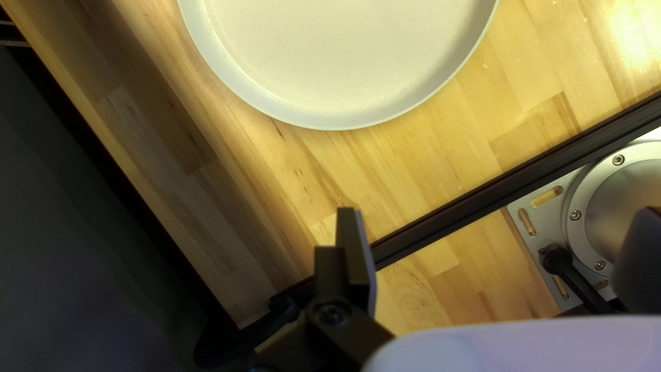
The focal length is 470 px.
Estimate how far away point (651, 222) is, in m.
0.134
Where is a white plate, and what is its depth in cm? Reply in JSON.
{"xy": [333, 52], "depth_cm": 38.2}
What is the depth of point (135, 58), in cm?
39.8
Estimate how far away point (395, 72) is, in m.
0.384
